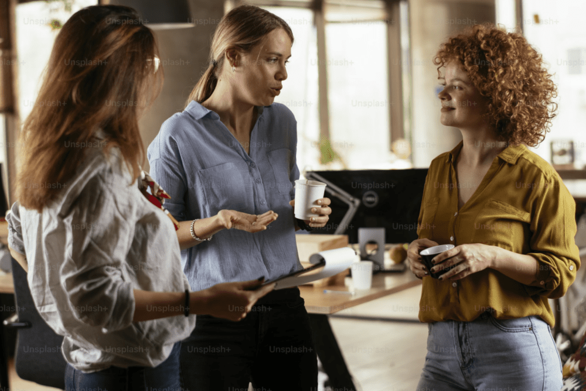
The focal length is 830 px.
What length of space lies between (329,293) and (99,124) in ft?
6.19

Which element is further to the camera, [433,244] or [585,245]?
[585,245]

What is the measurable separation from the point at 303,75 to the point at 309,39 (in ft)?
0.97

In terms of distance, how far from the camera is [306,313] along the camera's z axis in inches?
85.1

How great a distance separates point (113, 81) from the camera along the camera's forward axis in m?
1.49

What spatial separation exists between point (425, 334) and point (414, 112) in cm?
167

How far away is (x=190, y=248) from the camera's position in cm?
210

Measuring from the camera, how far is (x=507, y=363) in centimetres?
180

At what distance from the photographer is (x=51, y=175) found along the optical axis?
1.42 metres

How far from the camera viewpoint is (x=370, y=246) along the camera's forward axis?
3.67 meters

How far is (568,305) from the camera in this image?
469 cm

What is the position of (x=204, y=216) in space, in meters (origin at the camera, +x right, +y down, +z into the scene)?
(-0.22, 0.05, 2.08)

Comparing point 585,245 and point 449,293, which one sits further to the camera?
point 585,245

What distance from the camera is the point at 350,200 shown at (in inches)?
142

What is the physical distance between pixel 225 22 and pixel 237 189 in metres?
0.44

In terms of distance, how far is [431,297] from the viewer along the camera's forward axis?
6.28 feet

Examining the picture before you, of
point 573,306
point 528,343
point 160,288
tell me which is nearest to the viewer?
point 160,288

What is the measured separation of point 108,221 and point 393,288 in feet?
6.80

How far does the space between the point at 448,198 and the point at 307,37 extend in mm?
4856

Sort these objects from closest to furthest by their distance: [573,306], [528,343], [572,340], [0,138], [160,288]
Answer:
[160,288], [528,343], [572,340], [573,306], [0,138]

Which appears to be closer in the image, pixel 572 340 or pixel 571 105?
pixel 572 340

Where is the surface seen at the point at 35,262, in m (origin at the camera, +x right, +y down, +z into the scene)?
(-0.47, 0.12, 1.50)

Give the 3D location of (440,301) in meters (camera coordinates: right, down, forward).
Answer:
(0.33, 0.24, 1.89)
